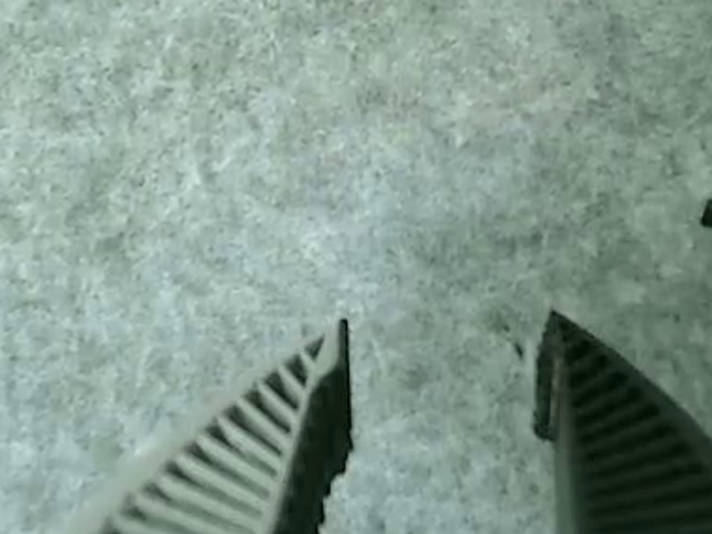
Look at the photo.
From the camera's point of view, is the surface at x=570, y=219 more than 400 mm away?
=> No
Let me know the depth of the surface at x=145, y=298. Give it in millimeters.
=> 176 mm, roughly.
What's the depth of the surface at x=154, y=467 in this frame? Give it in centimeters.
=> Roughly 9.9 cm.
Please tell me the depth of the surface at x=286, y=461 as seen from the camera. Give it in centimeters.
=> It's roughly 9.9 cm from the lens.
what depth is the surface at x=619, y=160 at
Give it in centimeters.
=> 15.5 cm or so.
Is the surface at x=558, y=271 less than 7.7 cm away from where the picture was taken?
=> No
